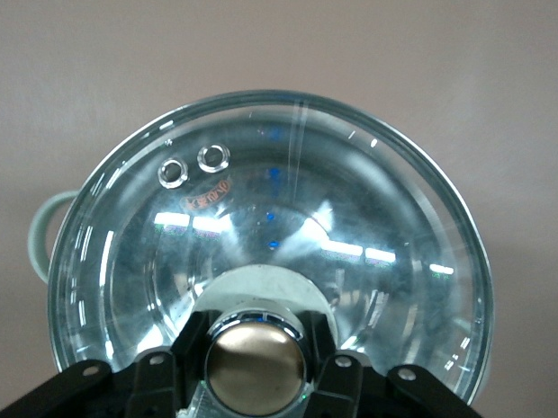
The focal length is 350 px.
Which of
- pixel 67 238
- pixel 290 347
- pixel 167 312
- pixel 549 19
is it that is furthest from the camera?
pixel 549 19

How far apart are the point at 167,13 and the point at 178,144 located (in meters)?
0.198

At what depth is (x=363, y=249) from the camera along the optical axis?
211 mm

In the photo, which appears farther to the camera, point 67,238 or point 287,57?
point 287,57

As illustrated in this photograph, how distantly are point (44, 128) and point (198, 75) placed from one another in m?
0.157

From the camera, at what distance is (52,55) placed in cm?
32.9

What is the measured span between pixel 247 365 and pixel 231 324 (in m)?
0.017

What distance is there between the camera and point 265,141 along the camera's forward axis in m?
0.205

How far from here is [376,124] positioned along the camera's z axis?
195mm

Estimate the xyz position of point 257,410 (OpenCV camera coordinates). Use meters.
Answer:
(-0.008, 0.079, 0.134)

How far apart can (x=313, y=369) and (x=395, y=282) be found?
0.094 meters

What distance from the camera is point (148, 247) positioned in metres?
0.214

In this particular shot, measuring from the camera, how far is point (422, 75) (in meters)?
0.327

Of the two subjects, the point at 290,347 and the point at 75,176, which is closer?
the point at 290,347

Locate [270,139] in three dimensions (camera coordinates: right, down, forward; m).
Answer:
(-0.005, -0.040, 0.204)

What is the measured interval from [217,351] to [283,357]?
0.083 feet

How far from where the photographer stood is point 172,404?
87 millimetres

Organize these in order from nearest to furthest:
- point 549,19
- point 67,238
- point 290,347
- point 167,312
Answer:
1. point 290,347
2. point 67,238
3. point 167,312
4. point 549,19

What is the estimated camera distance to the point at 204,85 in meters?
0.330

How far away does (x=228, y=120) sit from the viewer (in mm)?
198

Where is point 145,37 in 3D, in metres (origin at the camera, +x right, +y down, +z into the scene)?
(-0.125, -0.161, 0.327)

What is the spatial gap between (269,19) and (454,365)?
316 millimetres
